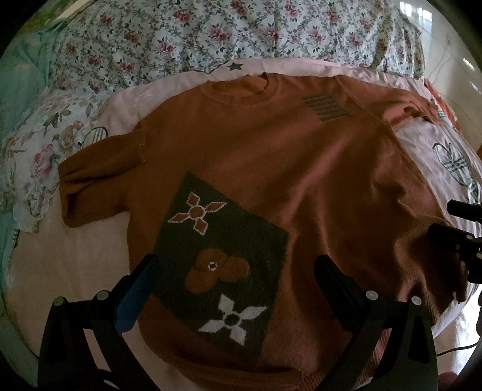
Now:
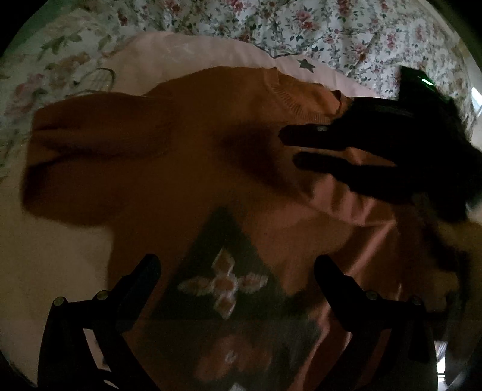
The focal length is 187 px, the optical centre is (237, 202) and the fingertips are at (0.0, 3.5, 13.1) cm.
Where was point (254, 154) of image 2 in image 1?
[204, 138]
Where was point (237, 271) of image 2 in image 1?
[202, 203]
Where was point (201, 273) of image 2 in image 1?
[180, 211]
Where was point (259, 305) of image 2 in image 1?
[224, 220]
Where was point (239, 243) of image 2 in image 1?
[201, 186]
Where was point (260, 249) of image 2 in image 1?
[217, 186]
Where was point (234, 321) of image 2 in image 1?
[209, 236]
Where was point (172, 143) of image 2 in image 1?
[152, 152]
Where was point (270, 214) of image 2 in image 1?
[221, 165]
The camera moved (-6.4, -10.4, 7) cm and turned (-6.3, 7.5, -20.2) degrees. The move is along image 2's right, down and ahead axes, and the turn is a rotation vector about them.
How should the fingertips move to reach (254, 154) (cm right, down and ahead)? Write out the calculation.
Match in image 1: (204, 138)
Lens distortion: too large to triangulate
Depth ≈ 19.8 cm
Right of the camera = (x - centre x) * depth / focal length = (254 - 237) * 19.8 / 187 = 1.8 cm
Down from the camera = (y - centre y) * depth / focal length = (154 - 202) * 19.8 / 187 = -5.1 cm
Offset = (right, down, depth) - fingertips = (1.8, -5.1, 19.8) - (0.0, 3.5, 13.1) = (1.8, -8.6, 6.7) cm
Between the fingers? no
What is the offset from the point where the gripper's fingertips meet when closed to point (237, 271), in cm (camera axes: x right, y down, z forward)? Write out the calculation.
Match in image 1: (202, 203)
Lens distortion: small
Without the rotation = (202, 203) rotated by (6.3, -7.5, 20.2) degrees = (182, 165)
Shift in y = 165 - 271 = -106 px
Pixels from centre = 165 - 202 = -37 px
Depth = (focal length * move down - pixels from centre * move ahead) / shift = (187 * (-10.4) - (-37) * 7) / (-106) = (-1944.8 - (-259)) / (-106) = -1685.8 / (-106) = 15.9 cm
Right of the camera ≈ 0.0 cm
Down from the camera ≈ 6.1 cm
Offset = (right, down, depth) - fingertips = (0.0, 6.1, 15.9) - (0.0, 3.5, 13.1) = (0.0, 2.6, 2.8) cm
Between the fingers? no
